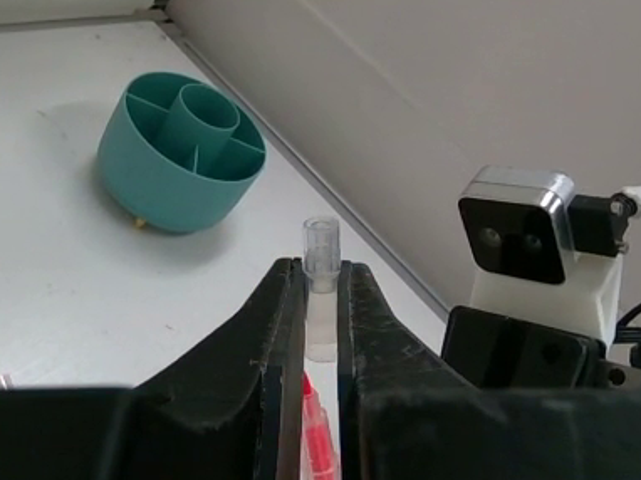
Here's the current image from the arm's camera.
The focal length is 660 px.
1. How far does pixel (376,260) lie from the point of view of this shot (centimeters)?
83 cm
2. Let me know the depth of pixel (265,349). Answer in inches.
4 in
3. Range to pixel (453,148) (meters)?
0.81 m
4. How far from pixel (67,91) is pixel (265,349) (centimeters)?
69 cm
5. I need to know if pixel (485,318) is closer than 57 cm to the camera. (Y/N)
Y
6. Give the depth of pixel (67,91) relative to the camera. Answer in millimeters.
704 mm
